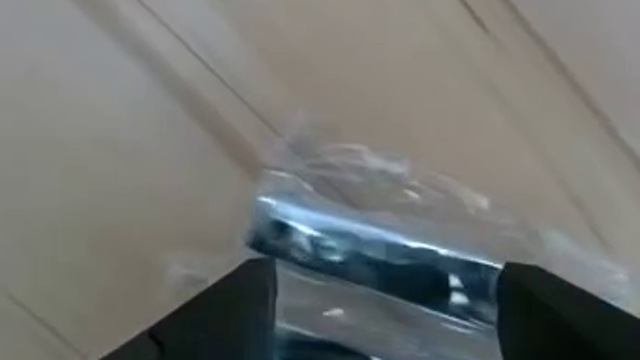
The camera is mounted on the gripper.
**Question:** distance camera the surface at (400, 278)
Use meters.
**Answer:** Around 0.131m.

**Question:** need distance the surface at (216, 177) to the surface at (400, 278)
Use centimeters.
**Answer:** The distance is about 4.4cm.

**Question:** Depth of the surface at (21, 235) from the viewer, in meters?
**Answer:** 0.113m or so.

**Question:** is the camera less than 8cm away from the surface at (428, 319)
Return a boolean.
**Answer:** false

